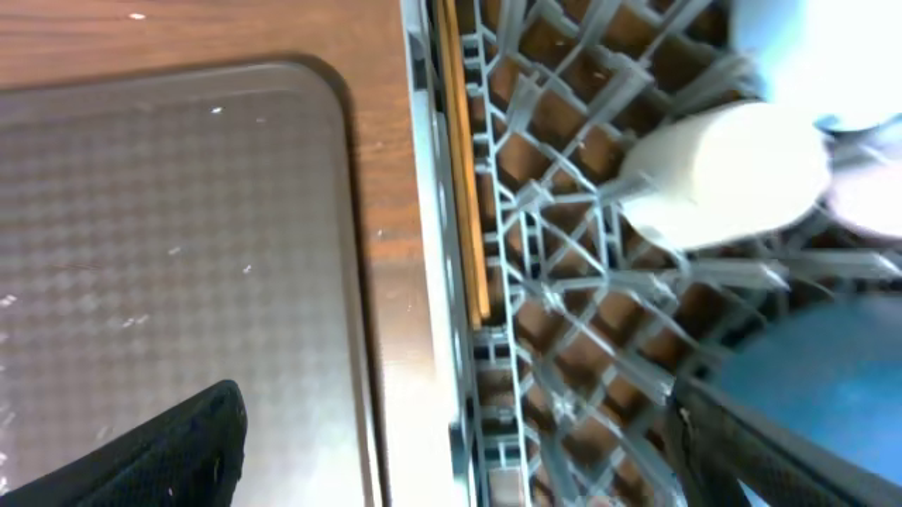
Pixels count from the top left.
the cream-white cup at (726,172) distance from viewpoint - 0.206 meters
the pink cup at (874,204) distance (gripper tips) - 0.297 meters
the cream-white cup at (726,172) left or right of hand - right
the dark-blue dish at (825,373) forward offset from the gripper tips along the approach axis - 0.098 meters
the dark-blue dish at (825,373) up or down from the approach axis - down
